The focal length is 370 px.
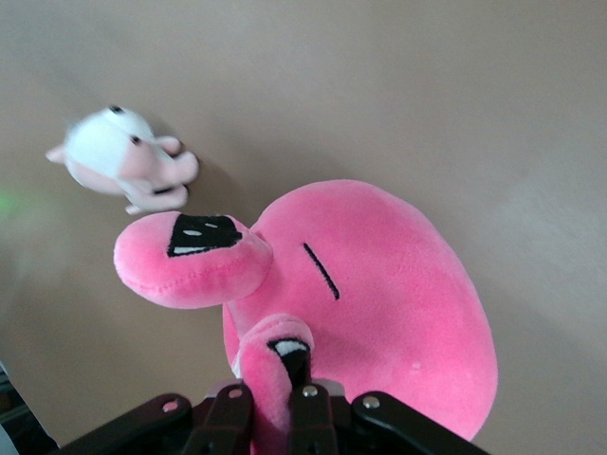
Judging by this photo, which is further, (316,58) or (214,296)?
(316,58)

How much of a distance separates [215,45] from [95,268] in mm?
453

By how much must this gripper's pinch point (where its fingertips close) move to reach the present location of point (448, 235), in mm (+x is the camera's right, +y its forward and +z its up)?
(183, 281, 52)

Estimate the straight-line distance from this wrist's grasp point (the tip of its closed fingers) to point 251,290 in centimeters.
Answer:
3.5

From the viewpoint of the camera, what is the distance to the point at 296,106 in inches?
20.06

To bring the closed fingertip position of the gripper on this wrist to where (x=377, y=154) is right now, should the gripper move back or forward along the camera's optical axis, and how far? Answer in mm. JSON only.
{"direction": "forward", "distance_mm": 307}

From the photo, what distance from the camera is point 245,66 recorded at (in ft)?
1.76

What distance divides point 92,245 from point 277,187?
0.40m

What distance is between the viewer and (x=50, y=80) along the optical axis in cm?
69.5

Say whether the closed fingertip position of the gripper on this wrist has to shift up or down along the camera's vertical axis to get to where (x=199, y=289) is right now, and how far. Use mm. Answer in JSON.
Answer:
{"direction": "up", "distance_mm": 34}

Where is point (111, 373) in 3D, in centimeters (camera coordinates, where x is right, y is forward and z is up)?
(-36.2, 67.8, -27.0)

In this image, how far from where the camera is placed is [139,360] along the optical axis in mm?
648

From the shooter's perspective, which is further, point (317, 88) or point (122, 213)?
point (122, 213)

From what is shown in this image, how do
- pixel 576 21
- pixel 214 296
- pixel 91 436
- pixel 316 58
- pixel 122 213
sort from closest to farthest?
pixel 91 436
pixel 214 296
pixel 576 21
pixel 316 58
pixel 122 213

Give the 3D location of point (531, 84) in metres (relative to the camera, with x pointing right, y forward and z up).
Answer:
(0.250, 0.402, 0.160)

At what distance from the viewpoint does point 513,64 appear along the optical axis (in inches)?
16.05

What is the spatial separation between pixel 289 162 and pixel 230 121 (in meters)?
0.12

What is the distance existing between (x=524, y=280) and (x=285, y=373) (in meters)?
0.39

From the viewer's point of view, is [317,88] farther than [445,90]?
Yes

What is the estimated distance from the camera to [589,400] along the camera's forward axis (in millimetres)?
398

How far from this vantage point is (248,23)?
0.53 meters

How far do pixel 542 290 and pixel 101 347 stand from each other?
723mm

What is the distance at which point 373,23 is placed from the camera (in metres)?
0.46

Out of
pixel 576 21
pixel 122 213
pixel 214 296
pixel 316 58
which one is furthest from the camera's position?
pixel 122 213

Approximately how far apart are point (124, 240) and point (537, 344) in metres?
0.45

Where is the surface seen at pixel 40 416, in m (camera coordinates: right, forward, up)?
(-0.561, 0.769, -0.397)

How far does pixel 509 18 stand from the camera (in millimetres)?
406
